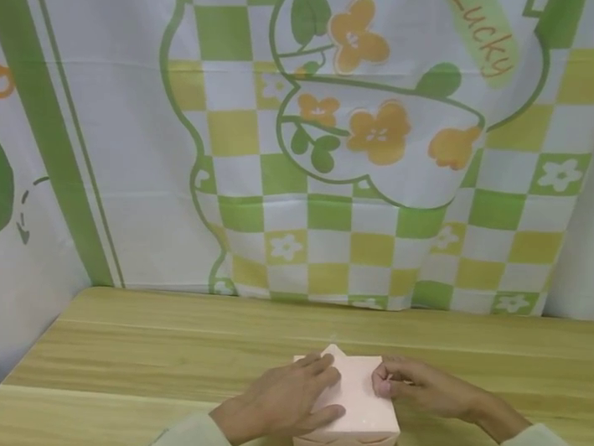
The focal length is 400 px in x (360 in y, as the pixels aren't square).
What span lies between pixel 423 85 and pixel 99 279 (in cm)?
69.2

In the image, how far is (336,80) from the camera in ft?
1.79

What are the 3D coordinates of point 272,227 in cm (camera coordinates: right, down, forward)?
(-4.1, 0.9, 67.7)

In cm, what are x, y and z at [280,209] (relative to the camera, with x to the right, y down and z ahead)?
(-2.7, -2.4, 65.8)

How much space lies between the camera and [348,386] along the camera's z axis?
1.696 feet

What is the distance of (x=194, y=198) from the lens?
67.4 cm

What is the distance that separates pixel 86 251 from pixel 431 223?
626 millimetres

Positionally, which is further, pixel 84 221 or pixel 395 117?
pixel 84 221

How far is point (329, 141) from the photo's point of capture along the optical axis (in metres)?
0.60

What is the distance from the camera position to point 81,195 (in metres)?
0.70

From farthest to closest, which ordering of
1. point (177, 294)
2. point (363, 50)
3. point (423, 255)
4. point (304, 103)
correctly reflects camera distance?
point (177, 294), point (423, 255), point (304, 103), point (363, 50)

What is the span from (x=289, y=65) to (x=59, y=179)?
43.5 centimetres

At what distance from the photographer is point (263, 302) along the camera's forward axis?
77.2 cm

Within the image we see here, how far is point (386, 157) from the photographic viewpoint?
58.5 centimetres

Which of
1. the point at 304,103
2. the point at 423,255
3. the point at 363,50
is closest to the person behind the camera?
the point at 363,50

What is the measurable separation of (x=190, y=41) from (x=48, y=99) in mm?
249

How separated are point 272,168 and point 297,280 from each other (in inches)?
9.10

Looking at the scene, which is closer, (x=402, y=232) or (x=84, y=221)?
(x=402, y=232)

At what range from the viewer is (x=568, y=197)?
590 millimetres

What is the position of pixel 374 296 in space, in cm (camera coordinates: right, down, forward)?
(14.1, 14.8, 72.8)

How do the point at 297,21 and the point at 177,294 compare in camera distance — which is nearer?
the point at 297,21

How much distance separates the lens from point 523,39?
474mm

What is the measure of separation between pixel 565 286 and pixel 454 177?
0.33 meters
